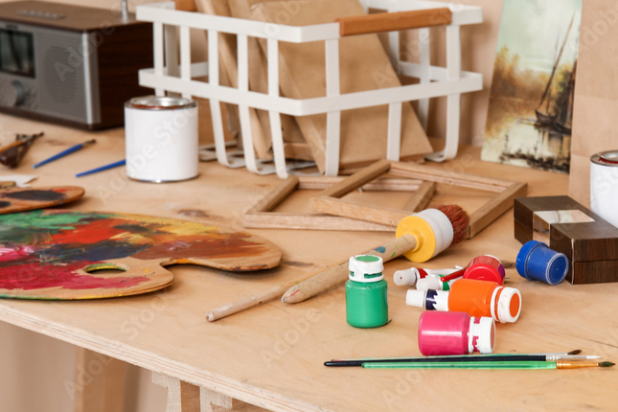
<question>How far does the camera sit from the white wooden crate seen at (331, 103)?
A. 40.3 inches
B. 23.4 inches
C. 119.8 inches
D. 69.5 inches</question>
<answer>D</answer>
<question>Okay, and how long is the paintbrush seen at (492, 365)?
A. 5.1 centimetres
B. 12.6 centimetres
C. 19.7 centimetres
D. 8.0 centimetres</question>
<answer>C</answer>
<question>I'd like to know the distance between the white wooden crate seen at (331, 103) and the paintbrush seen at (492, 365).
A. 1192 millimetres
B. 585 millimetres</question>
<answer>B</answer>
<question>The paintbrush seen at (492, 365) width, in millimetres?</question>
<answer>6 millimetres</answer>
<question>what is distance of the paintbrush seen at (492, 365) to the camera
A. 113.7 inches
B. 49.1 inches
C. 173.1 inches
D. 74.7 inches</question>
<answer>B</answer>
